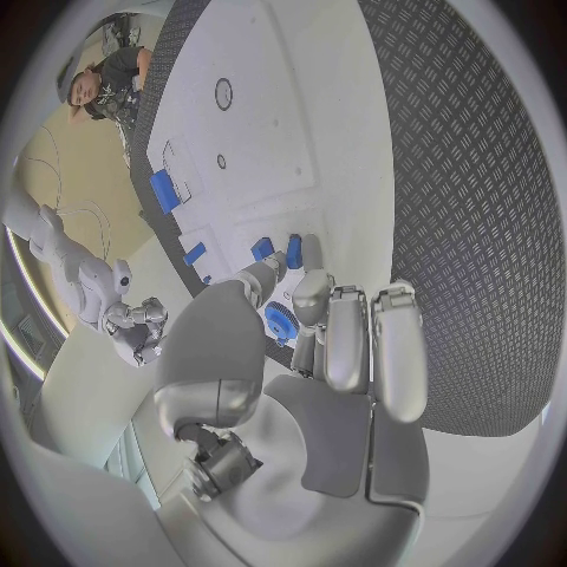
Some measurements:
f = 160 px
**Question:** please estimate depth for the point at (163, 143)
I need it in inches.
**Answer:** ~7.1 in.

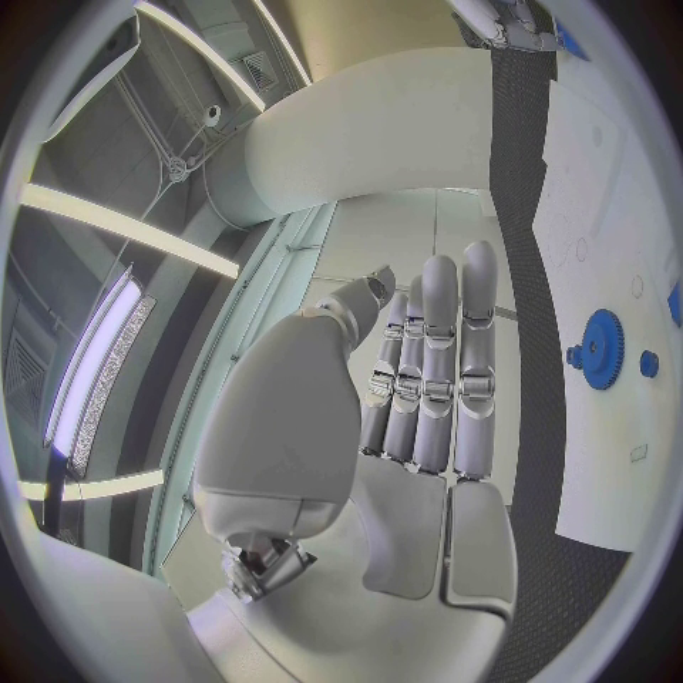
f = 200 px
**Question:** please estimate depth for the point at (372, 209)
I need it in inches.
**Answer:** ~65.3 in.

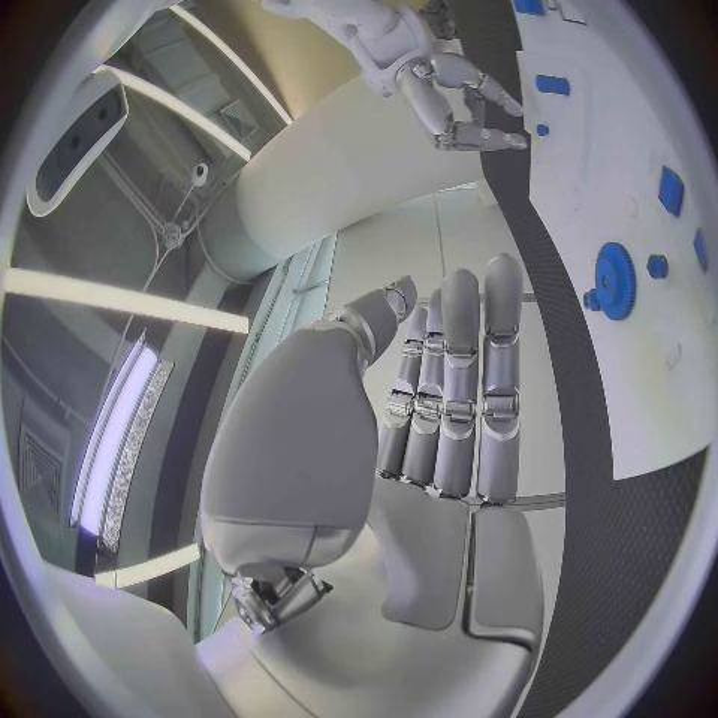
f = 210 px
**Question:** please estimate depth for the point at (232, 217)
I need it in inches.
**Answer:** ~50.7 in.

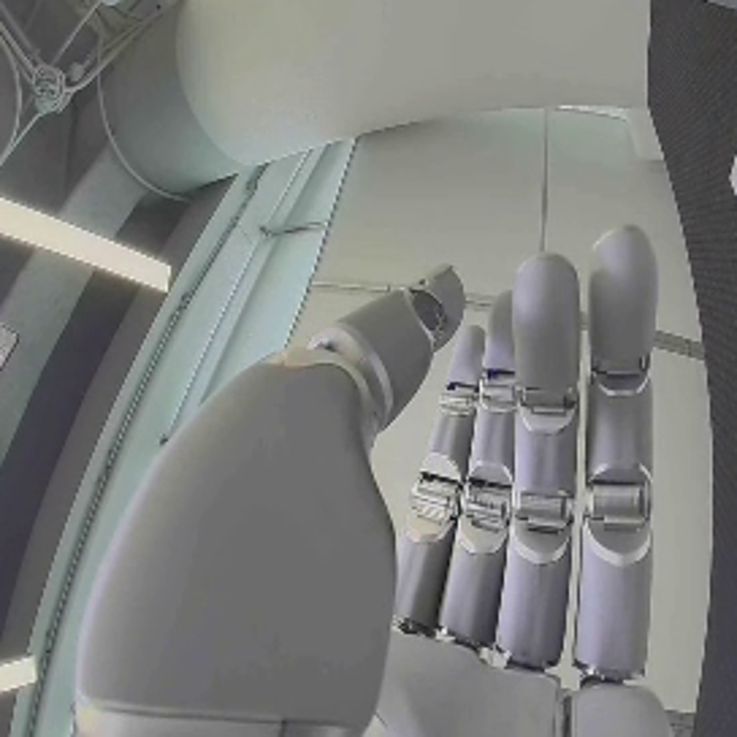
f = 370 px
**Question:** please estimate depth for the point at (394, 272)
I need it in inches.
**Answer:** ~56.6 in.

